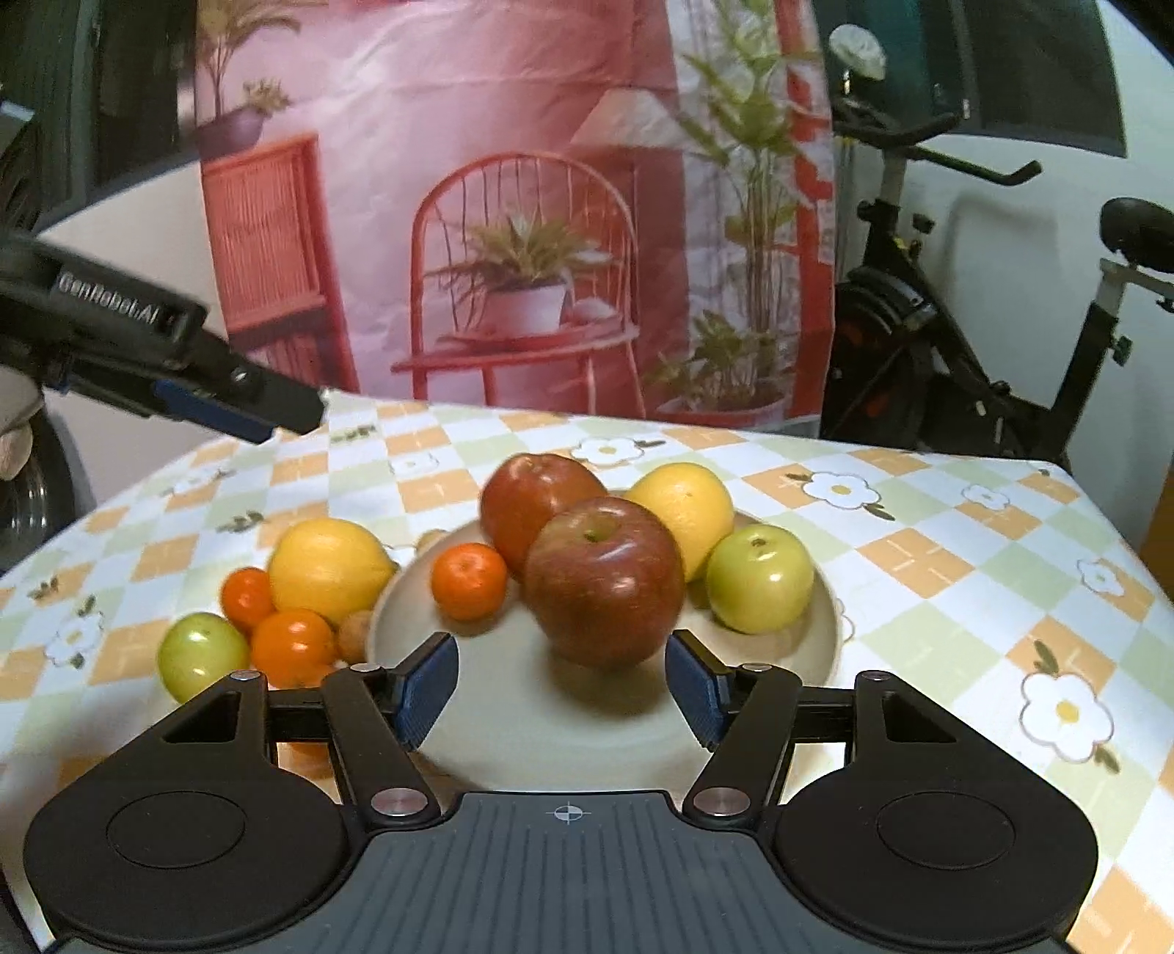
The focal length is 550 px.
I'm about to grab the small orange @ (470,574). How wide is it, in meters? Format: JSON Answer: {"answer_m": 0.035}
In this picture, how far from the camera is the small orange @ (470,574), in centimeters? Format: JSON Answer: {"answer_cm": 24.0}
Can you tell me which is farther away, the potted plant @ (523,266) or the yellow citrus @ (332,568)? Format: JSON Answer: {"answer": "potted plant"}
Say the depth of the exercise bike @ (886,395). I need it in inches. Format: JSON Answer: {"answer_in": 42.8}
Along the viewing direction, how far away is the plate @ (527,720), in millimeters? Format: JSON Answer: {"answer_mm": 198}
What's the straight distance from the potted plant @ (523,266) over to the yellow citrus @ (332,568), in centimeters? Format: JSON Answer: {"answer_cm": 78.4}
